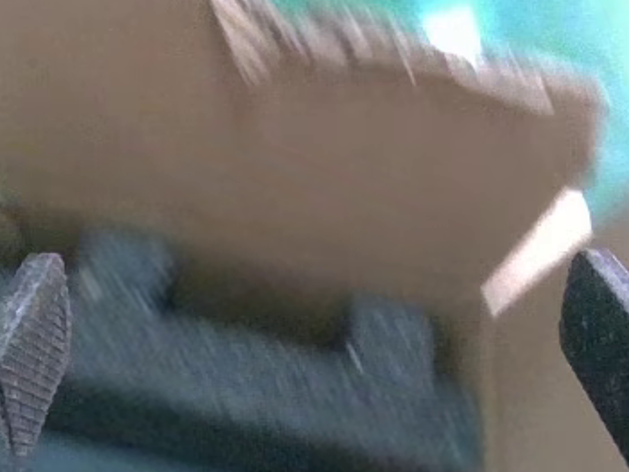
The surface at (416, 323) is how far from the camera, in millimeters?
392 millimeters
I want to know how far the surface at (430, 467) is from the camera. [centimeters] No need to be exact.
36 centimeters
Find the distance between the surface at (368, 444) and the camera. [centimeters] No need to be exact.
36 centimeters
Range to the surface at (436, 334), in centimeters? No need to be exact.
39 centimeters
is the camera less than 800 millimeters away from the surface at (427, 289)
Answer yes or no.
yes
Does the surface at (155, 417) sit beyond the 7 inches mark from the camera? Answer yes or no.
yes
